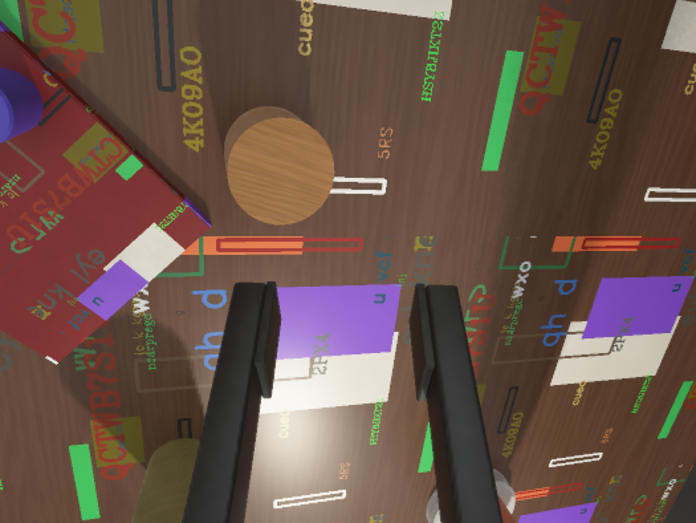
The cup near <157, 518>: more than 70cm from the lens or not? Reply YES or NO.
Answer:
NO
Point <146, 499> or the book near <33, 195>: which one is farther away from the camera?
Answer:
point <146, 499>
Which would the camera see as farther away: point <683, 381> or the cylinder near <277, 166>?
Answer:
point <683, 381>
